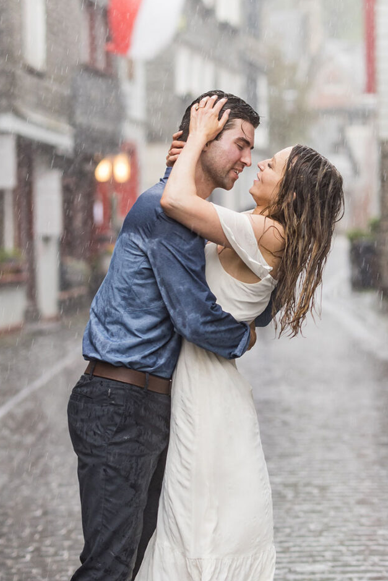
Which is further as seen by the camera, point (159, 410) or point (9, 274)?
point (9, 274)

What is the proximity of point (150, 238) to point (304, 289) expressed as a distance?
1.54 ft

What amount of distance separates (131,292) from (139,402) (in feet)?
0.97

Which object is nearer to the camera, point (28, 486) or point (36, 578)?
point (36, 578)

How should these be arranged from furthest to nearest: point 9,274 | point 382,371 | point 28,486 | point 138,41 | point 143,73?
1. point 143,73
2. point 138,41
3. point 9,274
4. point 382,371
5. point 28,486

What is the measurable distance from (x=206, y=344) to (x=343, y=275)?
37.0m

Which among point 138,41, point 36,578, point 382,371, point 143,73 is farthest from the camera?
point 143,73

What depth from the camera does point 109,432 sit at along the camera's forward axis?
11.6 ft

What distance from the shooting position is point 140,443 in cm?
358

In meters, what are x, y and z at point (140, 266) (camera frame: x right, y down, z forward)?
(-0.14, -0.07, 3.58)

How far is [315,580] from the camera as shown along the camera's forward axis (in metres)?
5.80

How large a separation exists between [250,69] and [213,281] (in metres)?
49.2

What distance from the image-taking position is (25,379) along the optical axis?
13523 millimetres

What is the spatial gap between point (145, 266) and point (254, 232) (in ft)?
1.00

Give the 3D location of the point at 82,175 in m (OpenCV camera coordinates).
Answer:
(-2.30, -2.38, 27.50)

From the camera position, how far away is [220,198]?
4552 cm

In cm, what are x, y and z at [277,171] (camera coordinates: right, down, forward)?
(23, -33, 368)

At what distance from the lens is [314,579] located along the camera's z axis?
581 centimetres

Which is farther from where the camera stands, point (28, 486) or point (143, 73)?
point (143, 73)

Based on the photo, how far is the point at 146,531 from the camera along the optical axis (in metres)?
3.75

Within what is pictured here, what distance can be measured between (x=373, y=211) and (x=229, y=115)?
47.7m

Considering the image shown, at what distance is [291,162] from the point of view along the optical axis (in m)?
3.65

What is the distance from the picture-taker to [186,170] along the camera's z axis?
3.51m
